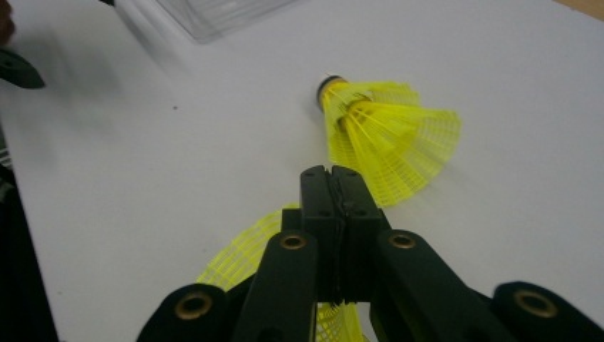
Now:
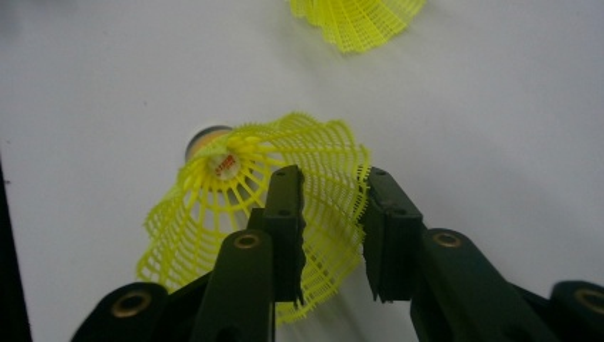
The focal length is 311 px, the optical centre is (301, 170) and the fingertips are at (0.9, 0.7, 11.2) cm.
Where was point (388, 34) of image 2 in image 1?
[413, 189]
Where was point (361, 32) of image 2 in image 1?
[393, 187]
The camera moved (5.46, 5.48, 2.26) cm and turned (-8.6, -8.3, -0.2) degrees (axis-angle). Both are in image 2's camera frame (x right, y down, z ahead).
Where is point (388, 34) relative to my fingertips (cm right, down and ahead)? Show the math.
In image 1: (413, 189)
Lens distortion: small
With the camera's turn undone = (413, 189) rotated by (8.6, 8.3, 0.2) degrees = (467, 142)
Parallax in y = 142 - 34 = 108 px
Pixels from centre = 142 - 170 = -28 px
Depth = (focal length * move down - pixels from centre * move ahead) / parallax = (311 * 5.48 - (-28) * 2.26) / 108 = (1704.28 - (-63.28)) / 108 = 1767.56 / 108 = 16.4 cm
Right of the camera = (x - centre x) * depth / focal length = (388 - 301) * 16.4 / 311 = 4.6 cm
Down from the camera = (y - centre y) * depth / focal length = (34 - 170) * 16.4 / 311 = -7.2 cm
Offset = (right, down, depth) - fingertips = (4.6, -7.2, 16.4) - (0.9, 0.7, 11.2) = (3.7, -7.9, 5.2) cm
Is that point where the fingertips would close? no
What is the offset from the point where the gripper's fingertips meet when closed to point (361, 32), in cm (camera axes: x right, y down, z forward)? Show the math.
In image 1: (393, 187)
Lens distortion: small
With the camera's turn undone = (393, 187) rotated by (8.6, 8.3, 0.2) degrees = (445, 140)
Parallax in y = 140 - 32 = 108 px
Pixels from centre = 140 - 170 = -30 px
Depth = (focal length * move down - pixels from centre * move ahead) / parallax = (311 * 5.48 - (-30) * 2.26) / 108 = (1704.28 - (-67.8)) / 108 = 1772.08 / 108 = 16.4 cm
Right of the camera = (x - centre x) * depth / focal length = (361 - 301) * 16.4 / 311 = 3.2 cm
Down from the camera = (y - centre y) * depth / focal length = (32 - 170) * 16.4 / 311 = -7.3 cm
Offset = (right, down, depth) - fingertips = (3.2, -7.3, 16.4) - (0.9, 0.7, 11.2) = (2.3, -8.0, 5.2) cm
Is that point where the fingertips would close? no
